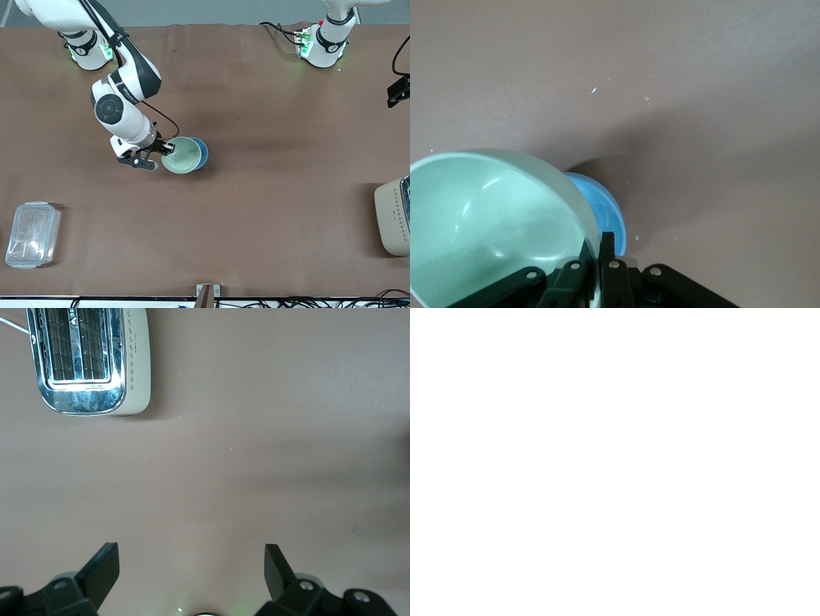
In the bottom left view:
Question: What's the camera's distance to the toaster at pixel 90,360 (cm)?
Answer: 43.8

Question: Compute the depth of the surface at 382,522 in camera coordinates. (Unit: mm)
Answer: 605

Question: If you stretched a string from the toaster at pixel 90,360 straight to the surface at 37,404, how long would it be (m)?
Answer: 0.255

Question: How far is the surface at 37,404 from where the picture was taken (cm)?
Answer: 59.0

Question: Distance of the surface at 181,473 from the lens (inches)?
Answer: 23.8

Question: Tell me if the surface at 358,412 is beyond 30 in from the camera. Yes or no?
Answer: No

